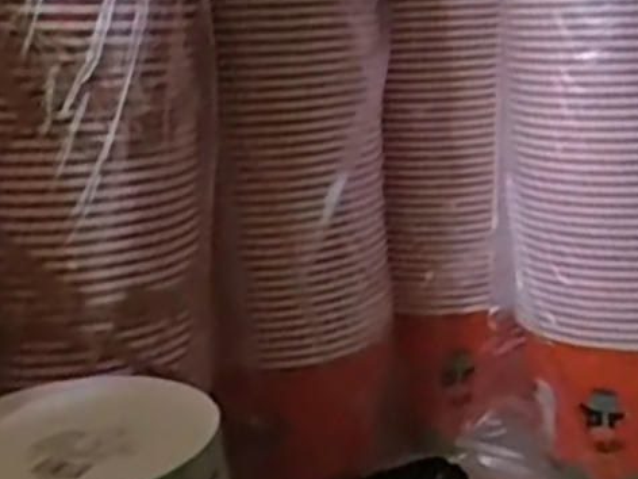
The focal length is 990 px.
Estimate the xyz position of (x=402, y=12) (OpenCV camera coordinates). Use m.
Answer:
(0.068, -0.185, 0.801)

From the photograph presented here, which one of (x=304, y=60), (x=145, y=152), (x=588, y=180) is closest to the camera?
(x=145, y=152)

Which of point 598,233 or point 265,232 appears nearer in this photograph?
point 265,232

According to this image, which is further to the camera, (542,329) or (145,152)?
(542,329)

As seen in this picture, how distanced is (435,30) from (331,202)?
0.621ft

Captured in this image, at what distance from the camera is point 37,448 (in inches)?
18.08

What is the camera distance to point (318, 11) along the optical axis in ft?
2.191

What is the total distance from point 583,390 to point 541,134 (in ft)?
0.645

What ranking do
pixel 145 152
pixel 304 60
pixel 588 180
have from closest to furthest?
pixel 145 152, pixel 304 60, pixel 588 180

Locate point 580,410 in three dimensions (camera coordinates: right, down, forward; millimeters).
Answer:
(201, 131, 766)

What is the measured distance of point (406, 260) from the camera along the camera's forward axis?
0.812 meters

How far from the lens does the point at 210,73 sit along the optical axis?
617mm

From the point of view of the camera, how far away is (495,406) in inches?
31.37

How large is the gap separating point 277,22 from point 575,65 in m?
0.214

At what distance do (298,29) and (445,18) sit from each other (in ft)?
0.540

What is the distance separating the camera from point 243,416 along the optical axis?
0.704m

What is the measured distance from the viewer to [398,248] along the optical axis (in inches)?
32.03

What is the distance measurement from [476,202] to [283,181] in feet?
0.609

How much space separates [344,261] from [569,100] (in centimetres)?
20.0

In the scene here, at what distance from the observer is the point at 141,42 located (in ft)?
1.860

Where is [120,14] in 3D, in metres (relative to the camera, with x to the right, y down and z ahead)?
(-0.112, -0.128, 0.560)

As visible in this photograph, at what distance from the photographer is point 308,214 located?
68.9cm
